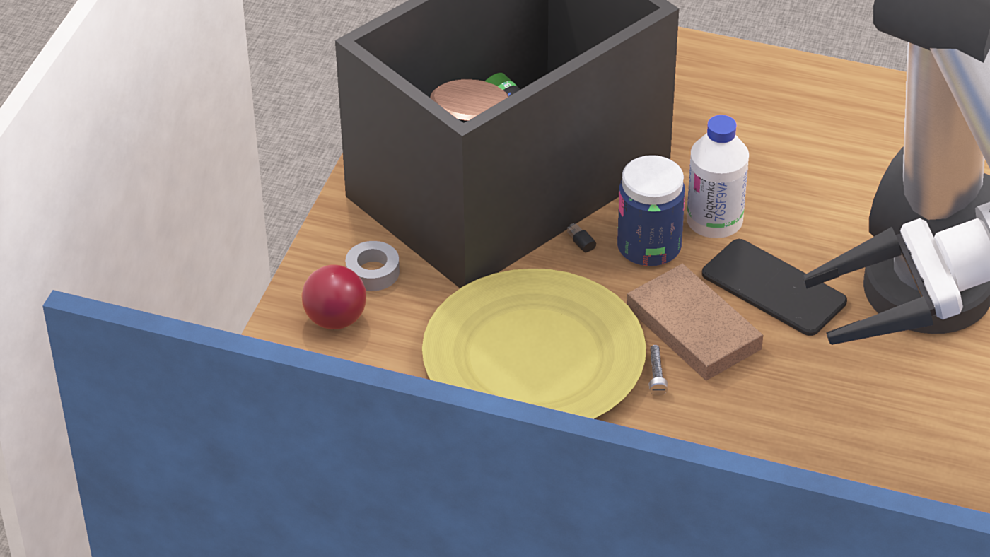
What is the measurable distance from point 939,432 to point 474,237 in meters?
0.511

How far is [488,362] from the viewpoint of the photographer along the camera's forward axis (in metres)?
2.500

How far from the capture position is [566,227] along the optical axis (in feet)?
8.660

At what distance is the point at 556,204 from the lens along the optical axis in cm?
260.2

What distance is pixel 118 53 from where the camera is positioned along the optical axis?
9.045 feet

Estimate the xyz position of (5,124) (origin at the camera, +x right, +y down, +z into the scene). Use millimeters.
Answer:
(-504, -158, 2525)

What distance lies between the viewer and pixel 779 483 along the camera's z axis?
1.915m

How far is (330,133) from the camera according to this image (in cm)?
389.2

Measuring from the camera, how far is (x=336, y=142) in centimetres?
387.8

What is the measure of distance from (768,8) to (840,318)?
1.643 meters

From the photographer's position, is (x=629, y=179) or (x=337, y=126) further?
(x=337, y=126)

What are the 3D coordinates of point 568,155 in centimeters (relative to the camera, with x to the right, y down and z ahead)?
(7.7, -12.9, 256.7)

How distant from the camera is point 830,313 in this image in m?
2.539

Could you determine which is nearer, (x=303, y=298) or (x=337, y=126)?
(x=303, y=298)

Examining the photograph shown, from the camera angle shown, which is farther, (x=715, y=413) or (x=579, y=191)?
(x=579, y=191)

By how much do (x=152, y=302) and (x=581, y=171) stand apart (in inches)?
26.92

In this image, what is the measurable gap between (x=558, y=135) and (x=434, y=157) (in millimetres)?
139
